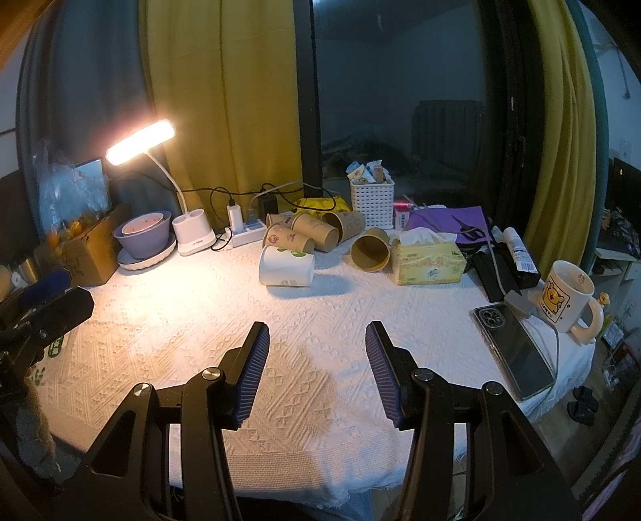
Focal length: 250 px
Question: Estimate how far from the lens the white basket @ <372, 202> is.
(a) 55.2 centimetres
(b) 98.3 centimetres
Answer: (a) 55.2 centimetres

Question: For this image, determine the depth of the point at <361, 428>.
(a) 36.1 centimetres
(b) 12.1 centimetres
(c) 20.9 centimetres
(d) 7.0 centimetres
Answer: (c) 20.9 centimetres

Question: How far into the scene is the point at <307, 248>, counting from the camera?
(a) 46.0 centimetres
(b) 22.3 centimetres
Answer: (a) 46.0 centimetres

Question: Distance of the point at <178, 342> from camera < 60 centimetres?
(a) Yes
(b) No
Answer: (a) Yes

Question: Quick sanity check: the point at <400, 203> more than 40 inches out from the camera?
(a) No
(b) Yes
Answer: (a) No

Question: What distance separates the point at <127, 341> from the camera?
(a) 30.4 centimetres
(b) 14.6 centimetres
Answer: (a) 30.4 centimetres

